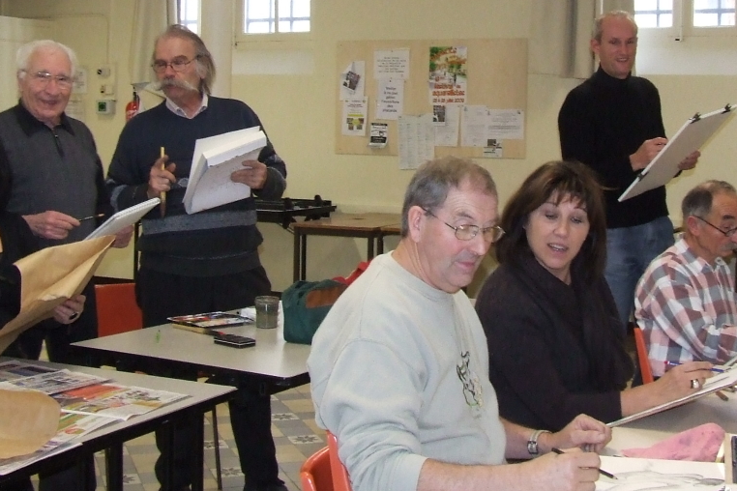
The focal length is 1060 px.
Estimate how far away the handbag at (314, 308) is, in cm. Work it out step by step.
Edge pixels: (328, 279), (288, 342)
True size parallel to the image plane ≈ 22.6 cm
Apparent size = √((328 - 288)² + (342 - 279)²) = 75 px
Depth = focal length × true size / apparent size = 1060 × 22.6 / 75 = 319.4 cm
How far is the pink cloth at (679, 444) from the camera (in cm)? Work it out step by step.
Edge pixels: (621, 451), (717, 455)
True size parallel to the image plane ≈ 18.4 cm
Apparent size = √((717 - 621)² + (455 - 451)²) = 96 px
Depth = focal length × true size / apparent size = 1060 × 18.4 / 96 = 203.2 cm
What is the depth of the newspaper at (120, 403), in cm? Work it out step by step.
Edge pixels: (53, 398), (188, 395)
True size parallel to the image plane ≈ 31.2 cm
Apparent size = √((188 - 53)² + (398 - 395)²) = 135 px
Depth = focal length × true size / apparent size = 1060 × 31.2 / 135 = 245.0 cm
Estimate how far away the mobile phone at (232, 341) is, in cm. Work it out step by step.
Edge pixels: (213, 337), (255, 344)
True size parallel to the image plane ≈ 13.0 cm
Apparent size = √((255 - 213)² + (344 - 337)²) = 43 px
Depth = focal length × true size / apparent size = 1060 × 13.0 / 43 = 320.5 cm
